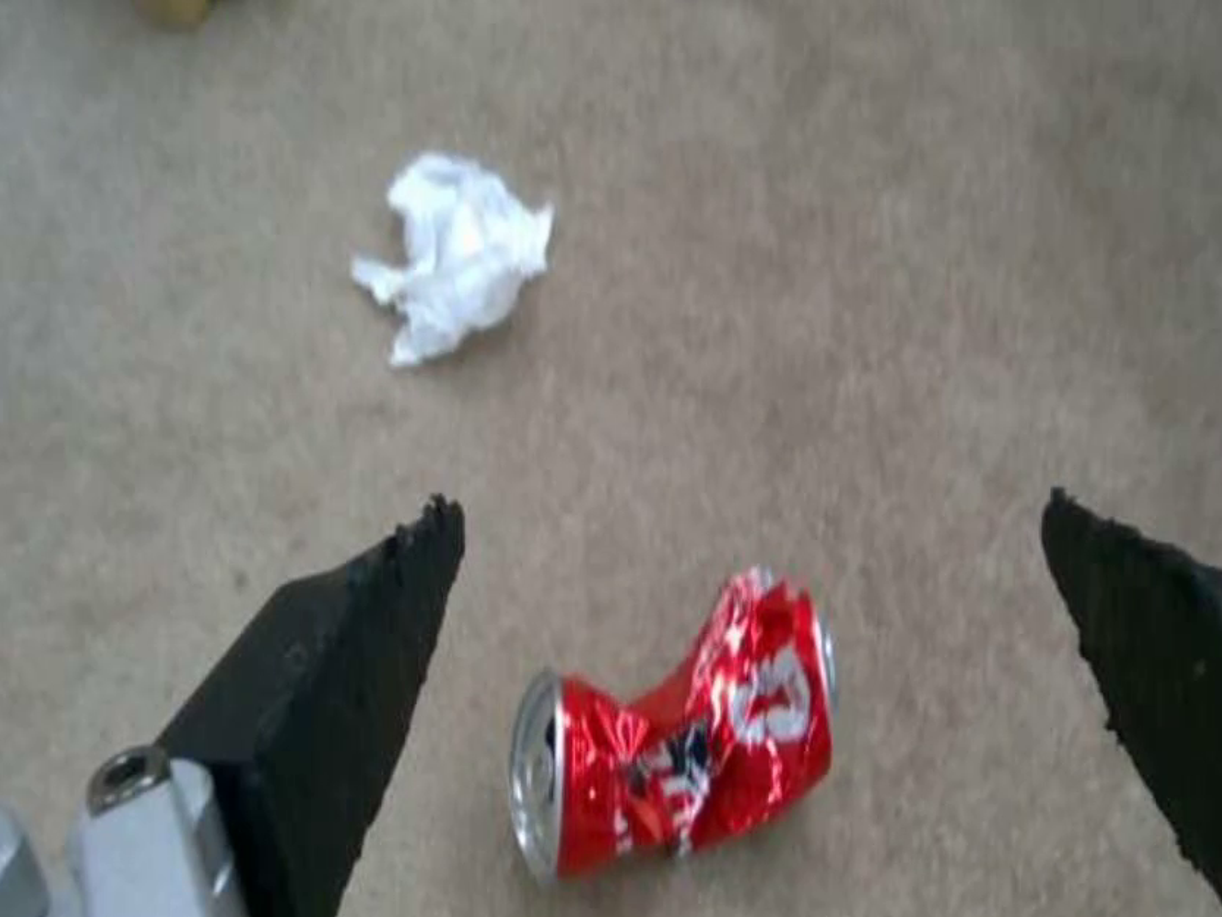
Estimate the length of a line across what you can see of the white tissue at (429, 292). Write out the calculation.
Actual size ≈ 10.9 cm
Opposite edges: (390, 361), (498, 174)
Size in pixels = sqrt((498 - 390)^2 + (361 - 174)^2) = 216 px
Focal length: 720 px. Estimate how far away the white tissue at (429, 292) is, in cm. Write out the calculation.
Distance from the camera = focal length * actual size / size in pixels = 720 * 10.9 / 216 = 36.3 cm
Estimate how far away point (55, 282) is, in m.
0.351
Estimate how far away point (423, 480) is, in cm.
33.6
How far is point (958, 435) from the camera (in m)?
0.393
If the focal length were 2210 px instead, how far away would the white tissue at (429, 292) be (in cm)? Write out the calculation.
Distance from the camera = focal length * actual size / size in pixels = 2210 * 10.9 / 216 = 111.5 cm
